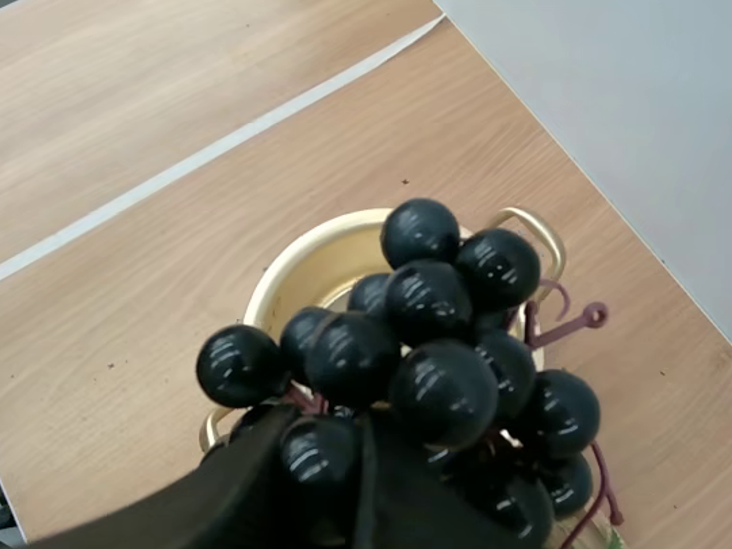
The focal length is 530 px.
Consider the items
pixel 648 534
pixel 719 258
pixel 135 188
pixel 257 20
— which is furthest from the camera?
pixel 257 20

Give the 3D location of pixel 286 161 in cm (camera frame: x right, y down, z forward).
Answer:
(-6.1, -8.6, 40.6)

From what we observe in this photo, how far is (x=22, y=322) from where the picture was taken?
376mm

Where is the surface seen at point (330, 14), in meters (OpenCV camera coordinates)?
(-0.030, -0.221, 0.449)

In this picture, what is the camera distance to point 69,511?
0.34 metres

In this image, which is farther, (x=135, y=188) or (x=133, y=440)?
(x=135, y=188)

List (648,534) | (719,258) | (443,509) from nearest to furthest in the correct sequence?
(443,509) → (648,534) → (719,258)

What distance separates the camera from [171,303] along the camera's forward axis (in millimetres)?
375

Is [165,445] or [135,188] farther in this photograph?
[135,188]

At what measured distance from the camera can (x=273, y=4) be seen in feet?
1.49

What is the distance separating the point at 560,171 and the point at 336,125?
0.18 metres

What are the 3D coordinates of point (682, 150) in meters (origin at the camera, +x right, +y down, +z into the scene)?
(0.215, -0.084, 0.345)

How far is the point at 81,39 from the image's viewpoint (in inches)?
17.71

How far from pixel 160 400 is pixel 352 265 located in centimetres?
16.3

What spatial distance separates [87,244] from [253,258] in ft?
0.41

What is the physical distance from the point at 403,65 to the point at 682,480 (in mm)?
365

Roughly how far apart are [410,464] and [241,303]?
0.30m

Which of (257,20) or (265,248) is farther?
(257,20)

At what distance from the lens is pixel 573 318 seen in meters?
0.36

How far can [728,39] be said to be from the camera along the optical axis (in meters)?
0.32

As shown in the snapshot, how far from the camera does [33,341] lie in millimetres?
371

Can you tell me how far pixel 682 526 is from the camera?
31.4 cm

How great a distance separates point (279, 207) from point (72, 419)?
0.657 ft
